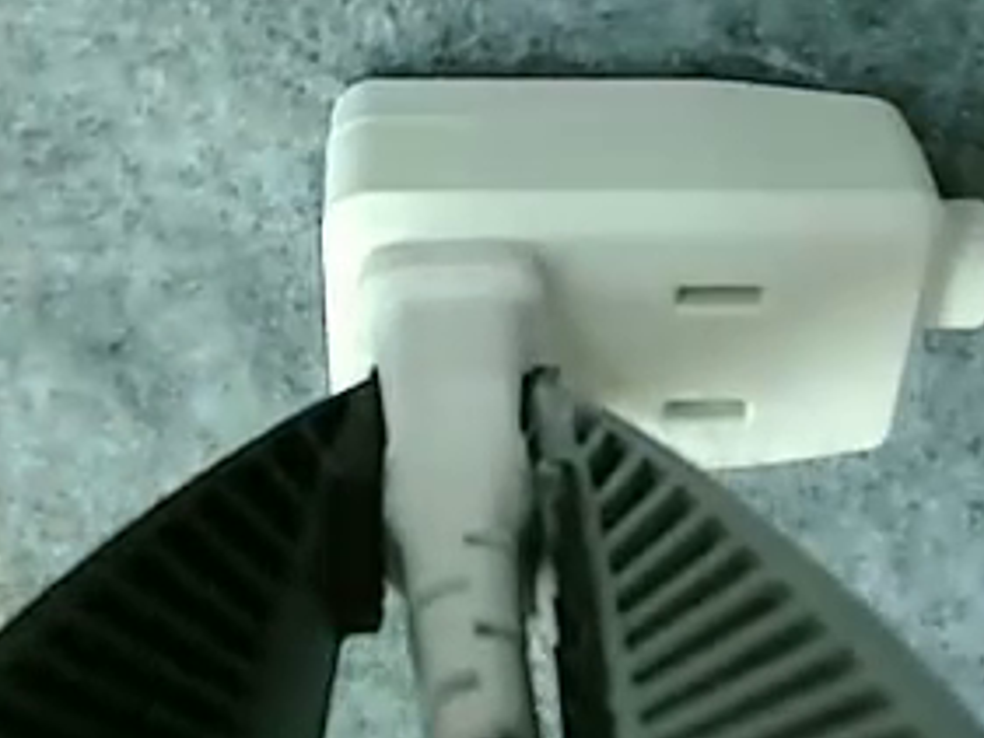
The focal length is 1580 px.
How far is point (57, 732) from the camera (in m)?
0.09
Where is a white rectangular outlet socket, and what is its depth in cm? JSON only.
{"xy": [716, 190], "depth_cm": 12.5}
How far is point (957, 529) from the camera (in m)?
0.15
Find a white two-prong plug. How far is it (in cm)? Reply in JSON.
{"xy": [449, 320], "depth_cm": 12.4}
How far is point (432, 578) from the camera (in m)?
0.11
